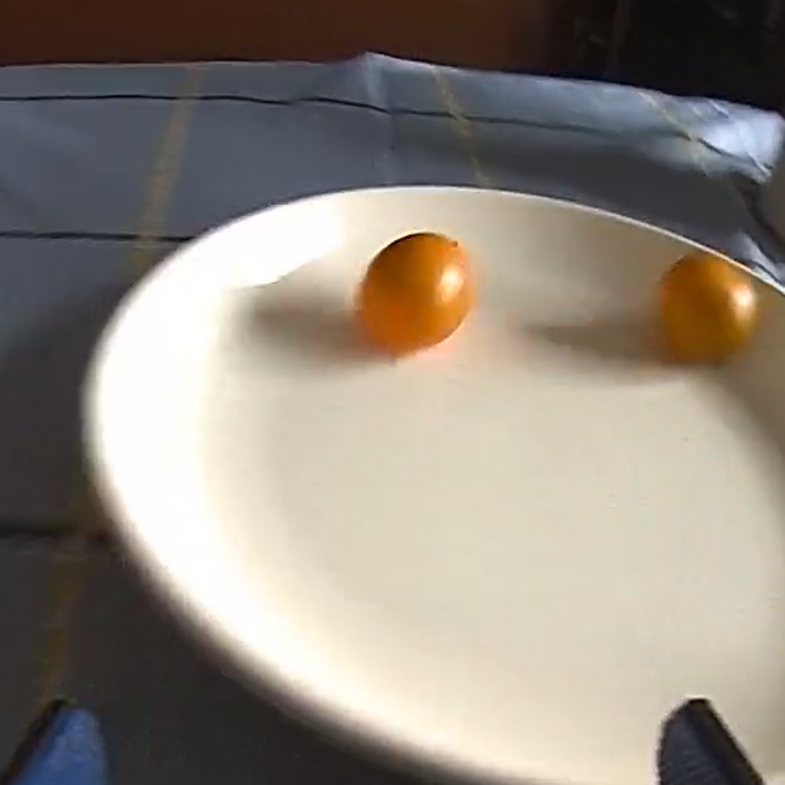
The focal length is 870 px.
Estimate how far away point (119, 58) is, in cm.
96.7
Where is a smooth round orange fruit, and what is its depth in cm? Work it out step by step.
Pixel: (417, 290)
Edge pixels: (356, 306), (470, 278)
Size in pixels = √((470 - 356)² + (306 - 278)²) = 117 px
Actual size ≈ 3.8 cm
Distance from the camera = focal length · actual size / size in pixels = 870 · 3.8 / 117 = 28.3 cm
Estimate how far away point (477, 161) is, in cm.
43.6
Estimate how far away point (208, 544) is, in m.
0.207
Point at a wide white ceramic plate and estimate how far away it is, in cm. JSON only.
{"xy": [487, 551], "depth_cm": 23.1}
